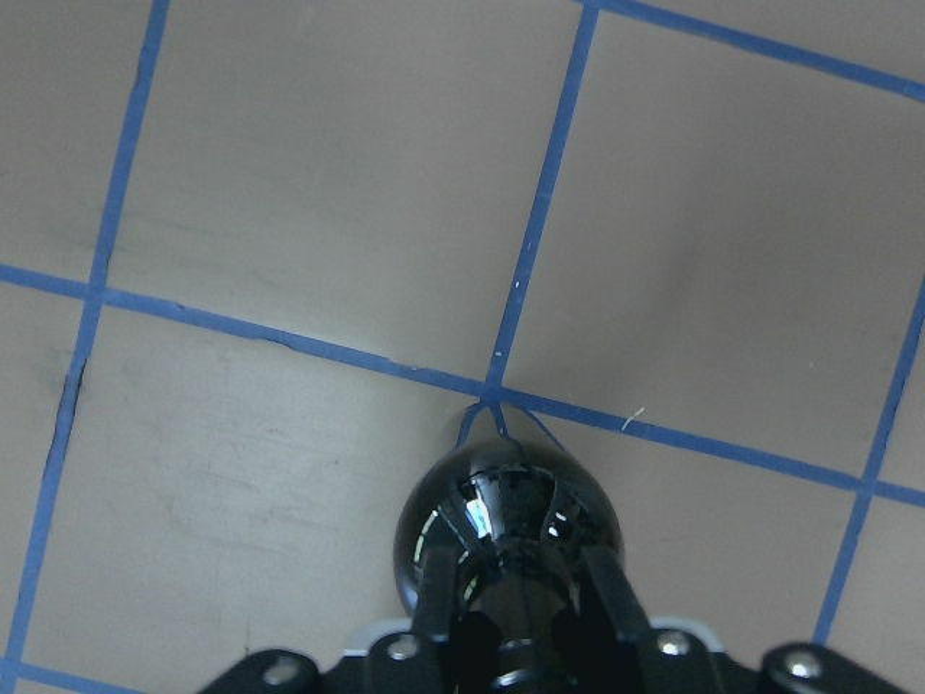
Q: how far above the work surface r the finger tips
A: about 9.6 inches
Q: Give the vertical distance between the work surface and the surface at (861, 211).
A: about 0.0 inches
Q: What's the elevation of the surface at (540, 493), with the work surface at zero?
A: about 8.4 inches
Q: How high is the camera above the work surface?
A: about 15.8 inches
